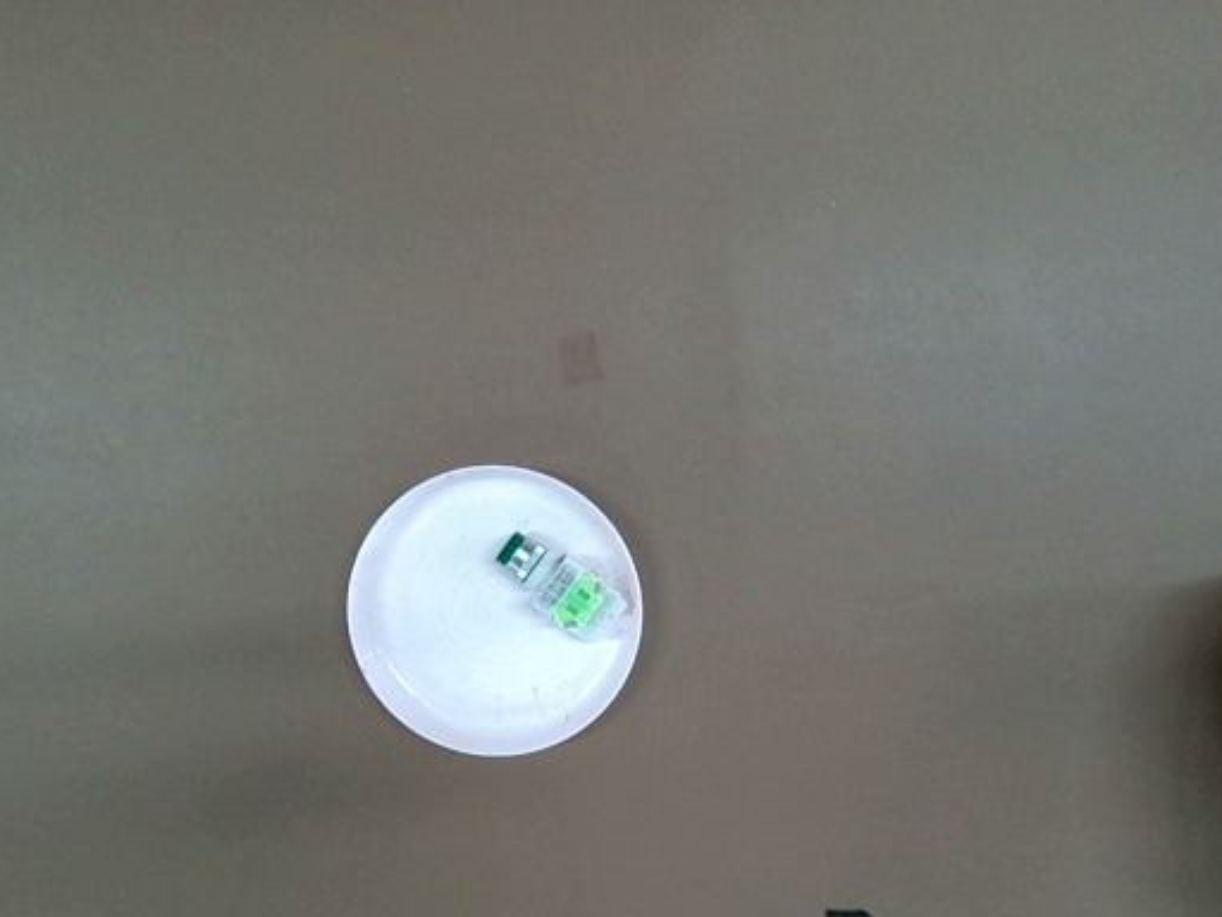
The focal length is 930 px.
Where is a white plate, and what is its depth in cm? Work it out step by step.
Location: (459, 657)
Opposite edges: (390, 506), (598, 714)
Apparent span = sqrt((598 - 390)**2 + (714 - 506)**2) = 294 px
Physical span ~ 18.4 cm
Depth = focal length * physical span / apparent span = 930 * 18.4 / 294 = 58.2 cm
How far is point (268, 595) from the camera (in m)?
0.591
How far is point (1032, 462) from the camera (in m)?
0.583
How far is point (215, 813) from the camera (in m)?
0.608
